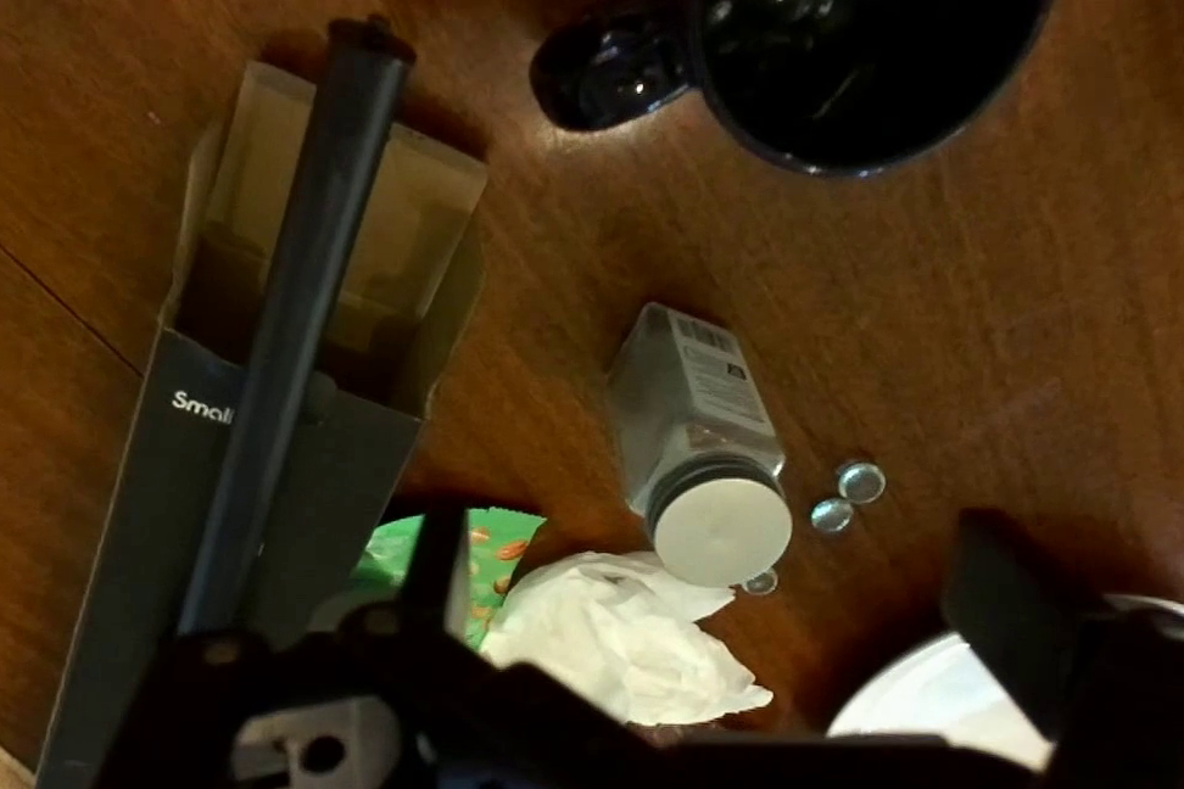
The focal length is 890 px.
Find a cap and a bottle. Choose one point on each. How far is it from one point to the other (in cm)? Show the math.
Cap: pixel (721, 533), depth ≈ 27.2 cm
Bottle: pixel (691, 397), depth ≈ 28.9 cm
Difference across the image ≈ 4.3 cm
Depth difference = 28.9 - 27.2 = 1.7 cm
Total distance = sqrt(difference across the image^2 + depth difference^2) = sqrt(4.3^2 + 1.7^2) = 4.6 cm
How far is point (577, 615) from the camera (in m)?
0.414
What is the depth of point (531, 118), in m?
0.303
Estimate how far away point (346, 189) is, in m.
0.217
